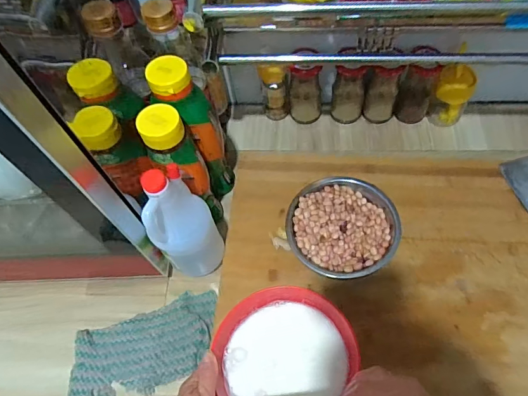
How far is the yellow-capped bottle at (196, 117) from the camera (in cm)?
55.4
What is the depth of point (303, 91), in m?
0.66
